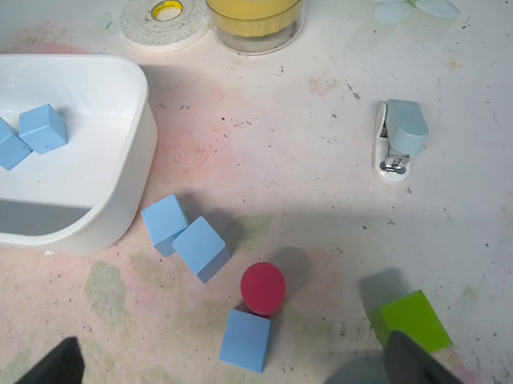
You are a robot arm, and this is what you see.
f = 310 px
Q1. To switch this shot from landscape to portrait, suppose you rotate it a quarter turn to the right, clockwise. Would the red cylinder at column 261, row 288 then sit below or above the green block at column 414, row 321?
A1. above

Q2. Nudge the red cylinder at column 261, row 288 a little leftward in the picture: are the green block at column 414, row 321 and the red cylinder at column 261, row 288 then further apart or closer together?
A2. further apart

